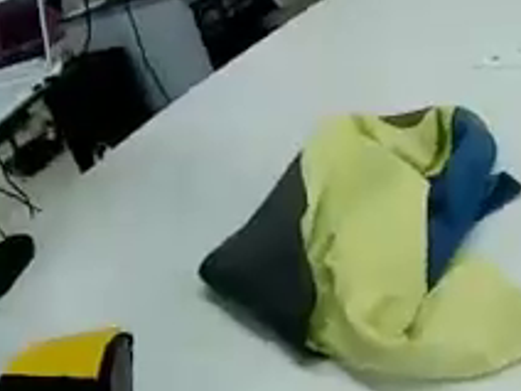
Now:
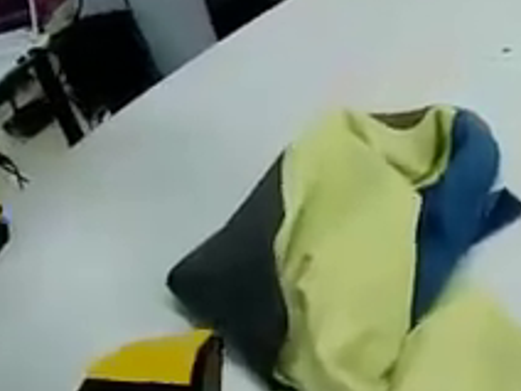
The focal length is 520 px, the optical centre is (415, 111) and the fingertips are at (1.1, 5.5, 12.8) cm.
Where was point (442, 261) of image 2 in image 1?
[450, 235]
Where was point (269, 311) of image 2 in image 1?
[297, 287]
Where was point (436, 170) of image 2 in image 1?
[440, 161]
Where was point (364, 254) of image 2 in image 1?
[381, 233]
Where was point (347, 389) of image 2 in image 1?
[375, 343]
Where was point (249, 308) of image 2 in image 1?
[276, 288]
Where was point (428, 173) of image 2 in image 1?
[433, 163]
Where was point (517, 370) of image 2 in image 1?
out of view
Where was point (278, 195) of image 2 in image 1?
[300, 187]
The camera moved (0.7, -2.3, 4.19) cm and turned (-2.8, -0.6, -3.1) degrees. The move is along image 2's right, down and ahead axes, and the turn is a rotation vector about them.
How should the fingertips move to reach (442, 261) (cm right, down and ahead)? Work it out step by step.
Match in image 1: (450, 235)
Lens distortion: small
Without the rotation = (450, 235) rotated by (2.8, 0.6, 3.1) degrees = (449, 210)
Shift in y = 210 − 261 = -51 px
Pixels from centre = 210 − 111 = 99 px
Depth = (focal length × move down − pixels from centre × move ahead) / shift = (520 × (-2.3) − 99 × 4.19) / (-51) = (-1196 − 414.81) / (-51) = -1610.81 / (-51) = 31.6 cm
Right of the camera ≈ 1.7 cm
Down from the camera ≈ 9.4 cm
From the fingertips = (right, down, depth) − fingertips = (1.7, 9.4, 31.6) − (1.1, 5.5, 12.8) = (0.6, 3.9, 18.8) cm
Between the fingers? no
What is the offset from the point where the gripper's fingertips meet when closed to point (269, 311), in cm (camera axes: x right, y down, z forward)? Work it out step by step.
Match in image 1: (297, 287)
Lens distortion: too large to triangulate
Depth ≈ 26.9 cm
Right of the camera ≈ -8.2 cm
Down from the camera ≈ 11.3 cm
From the fingertips = (right, down, depth) − fingertips = (-8.2, 11.3, 26.9) − (1.1, 5.5, 12.8) = (-9.3, 5.8, 14.1) cm
Between the fingers? no
